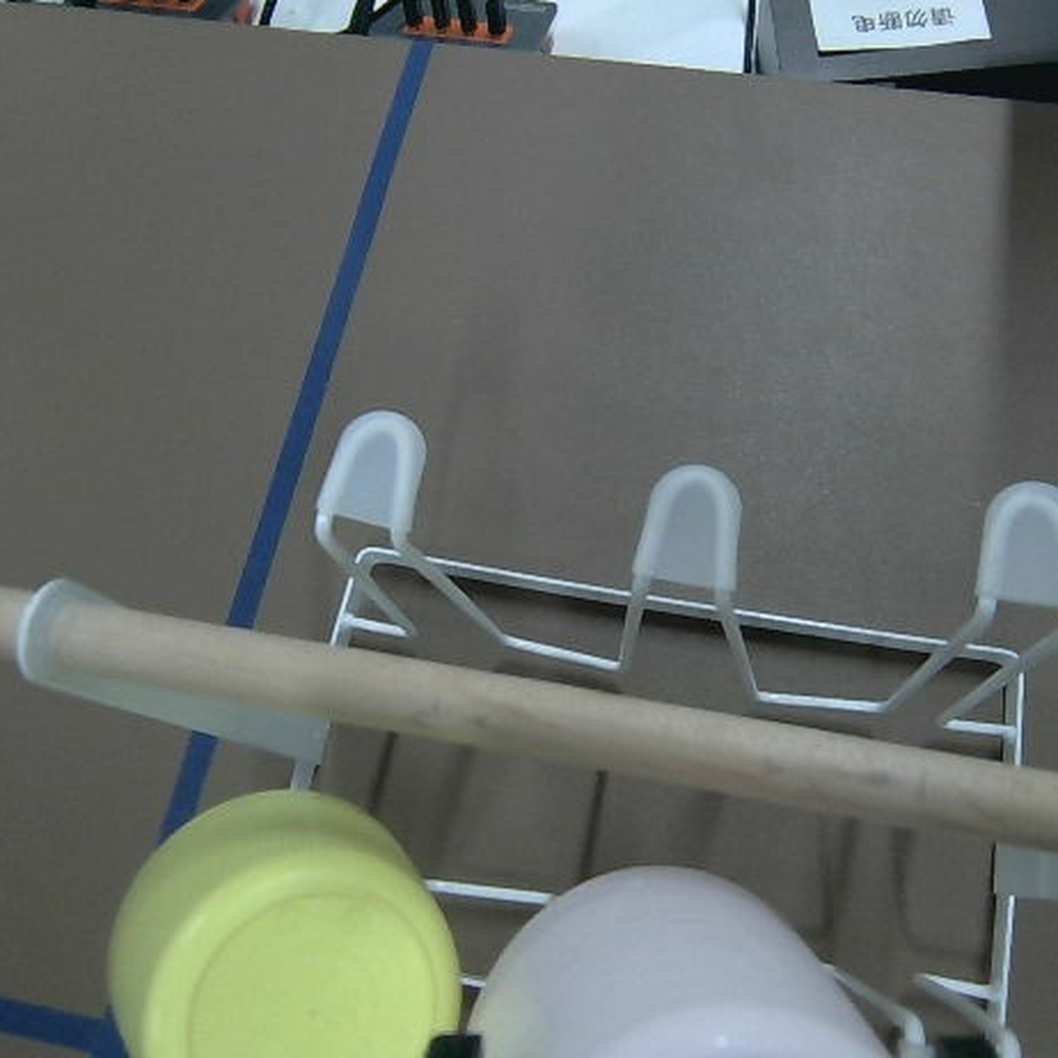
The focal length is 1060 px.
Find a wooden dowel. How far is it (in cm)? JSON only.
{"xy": [775, 761], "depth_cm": 18.1}
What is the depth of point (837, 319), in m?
0.41
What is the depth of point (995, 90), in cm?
49.3
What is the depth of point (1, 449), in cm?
40.6
